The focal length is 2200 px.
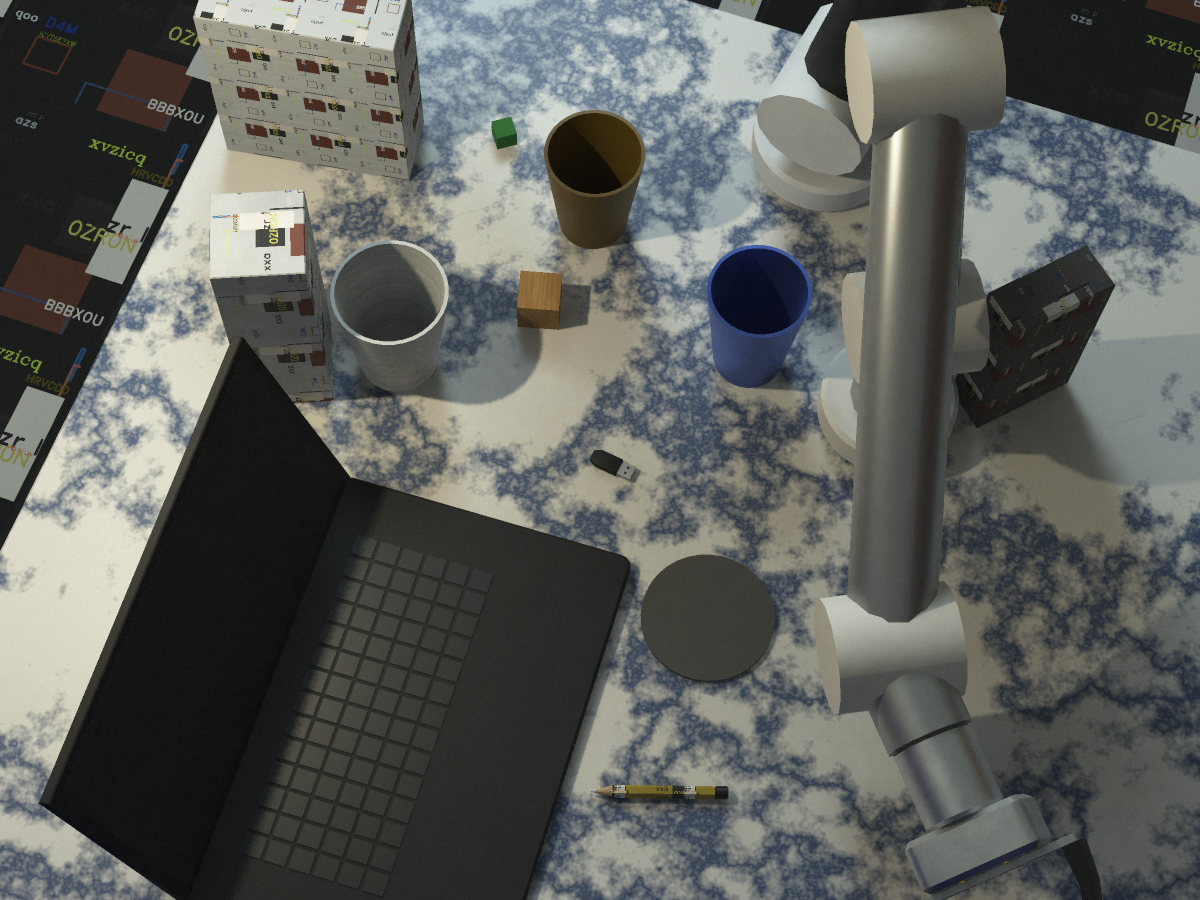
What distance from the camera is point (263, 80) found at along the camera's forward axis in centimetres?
176.0

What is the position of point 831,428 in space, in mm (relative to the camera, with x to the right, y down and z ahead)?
(184, -17, 1745)

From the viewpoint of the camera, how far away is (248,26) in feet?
5.56

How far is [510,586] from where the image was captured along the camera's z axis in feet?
5.59

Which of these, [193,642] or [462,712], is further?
[462,712]

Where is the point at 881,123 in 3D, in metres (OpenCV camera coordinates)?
(0.190, -0.220, 1.481)

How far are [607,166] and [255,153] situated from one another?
30.3 cm

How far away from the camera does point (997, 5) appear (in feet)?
9.63

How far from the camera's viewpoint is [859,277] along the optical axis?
1.61 metres

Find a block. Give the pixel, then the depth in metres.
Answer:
(539, 300), 1.781 metres

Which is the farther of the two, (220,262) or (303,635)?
(303,635)

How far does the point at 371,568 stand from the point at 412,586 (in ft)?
0.12

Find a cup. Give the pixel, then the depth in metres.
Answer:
(392, 309), 1.787 metres

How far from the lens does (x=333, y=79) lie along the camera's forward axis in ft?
5.71

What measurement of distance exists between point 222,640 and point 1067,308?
668mm

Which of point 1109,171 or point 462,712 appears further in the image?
point 1109,171

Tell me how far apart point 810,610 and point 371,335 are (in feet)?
1.39

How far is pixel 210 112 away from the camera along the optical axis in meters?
2.85

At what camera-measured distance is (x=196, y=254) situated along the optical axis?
1.83 meters
